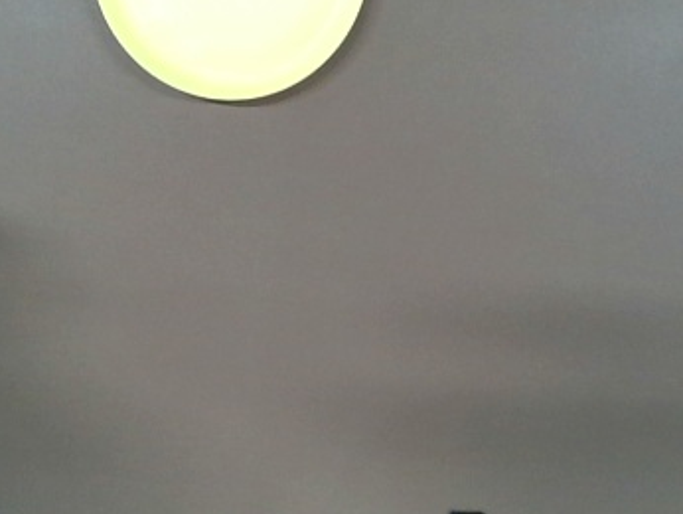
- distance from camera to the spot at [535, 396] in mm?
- 593 mm
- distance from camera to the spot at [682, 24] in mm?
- 540 mm
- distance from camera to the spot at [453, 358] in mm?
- 584 mm
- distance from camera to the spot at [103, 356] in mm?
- 570 mm
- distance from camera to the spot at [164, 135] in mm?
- 538 mm
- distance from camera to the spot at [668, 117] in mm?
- 553 mm
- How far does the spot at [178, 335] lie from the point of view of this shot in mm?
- 570 mm
